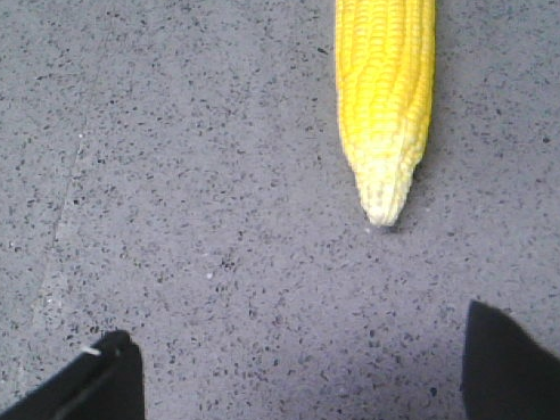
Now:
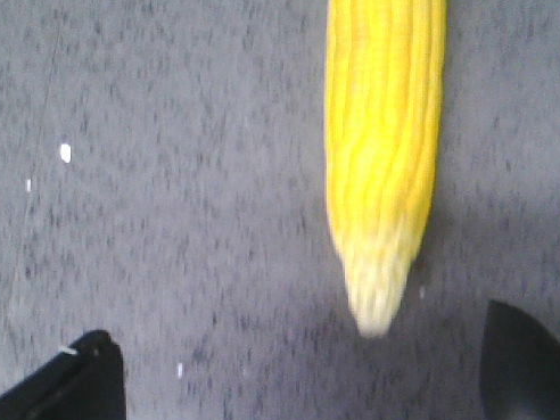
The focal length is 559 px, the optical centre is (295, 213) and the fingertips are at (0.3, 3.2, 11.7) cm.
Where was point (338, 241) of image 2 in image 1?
[349, 151]
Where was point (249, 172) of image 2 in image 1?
[271, 123]
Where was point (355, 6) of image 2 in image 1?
out of view
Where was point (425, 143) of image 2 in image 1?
[422, 69]
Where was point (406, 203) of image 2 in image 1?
[407, 112]
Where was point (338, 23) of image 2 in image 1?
out of view
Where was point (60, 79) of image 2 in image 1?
[111, 57]
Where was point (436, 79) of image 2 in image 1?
[428, 26]
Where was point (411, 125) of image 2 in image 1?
[409, 56]
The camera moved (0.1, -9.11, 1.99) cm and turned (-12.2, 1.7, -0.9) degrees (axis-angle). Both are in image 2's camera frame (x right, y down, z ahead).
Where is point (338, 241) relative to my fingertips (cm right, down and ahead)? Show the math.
Match in image 1: (349, 151)
Lens distortion: small
Without the rotation = (349, 151) rotated by (12.2, -1.7, 0.9) degrees = (336, 27)
Parallax in y = 27 − 241 = -214 px
Pixels from centre = 27 − 213 = -186 px
Depth = (focal length × move down − pixels from centre × move ahead) / parallax = (559 × (-9.11) − (-186) × 1.99) / (-214) = (-5092.49 − (-370.14)) / (-214) = -4722.35 / (-214) = 22.1 cm
Right of the camera = (x − centre x) × depth / focal length = (338 − 295) × 22.1 / 559 = 1.7 cm
Down from the camera = (y − centre y) × depth / focal length = (241 − 213) × 22.1 / 559 = 1.1 cm
Offset = (right, down, depth) − fingertips = (1.7, 1.1, 22.1) − (0.3, 3.2, 11.7) = (1.4, -2.1, 10.4) cm
Would closing now pinch that exact spot? no
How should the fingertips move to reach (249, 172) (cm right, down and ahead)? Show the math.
Match in image 1: (271, 123)
Lens distortion: small
Without the rotation = (271, 123) rotated by (12.2, -1.7, 0.9) degrees = (255, -6)
Parallax in y = -6 − 172 = -178 px
Pixels from centre = -6 − 213 = -219 px
Depth = (focal length × move down − pixels from centre × move ahead) / parallax = (559 × (-9.11) − (-219) × 1.99) / (-178) = (-5092.49 − (-435.81)) / (-178) = -4656.68 / (-178) = 26.2 cm
Right of the camera = (x − centre x) × depth / focal length = (249 − 295) × 26.2 / 559 = -2.2 cm
Down from the camera = (y − centre y) × depth / focal length = (172 − 213) × 26.2 / 559 = -1.9 cm
Offset = (right, down, depth) − fingertips = (-2.2, -1.9, 26.2) − (0.3, 3.2, 11.7) = (-2.5, -5.1, 14.5) cm
Would closing now pinch that exact spot? no
